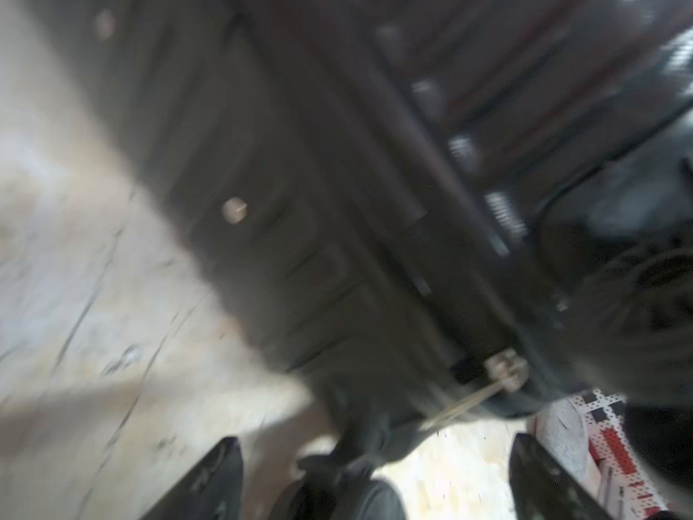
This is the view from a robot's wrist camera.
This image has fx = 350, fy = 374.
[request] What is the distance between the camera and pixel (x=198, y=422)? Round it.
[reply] approximately 16 cm
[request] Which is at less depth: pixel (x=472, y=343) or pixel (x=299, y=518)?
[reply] pixel (x=472, y=343)
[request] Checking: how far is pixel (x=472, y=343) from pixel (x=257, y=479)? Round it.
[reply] approximately 11 cm
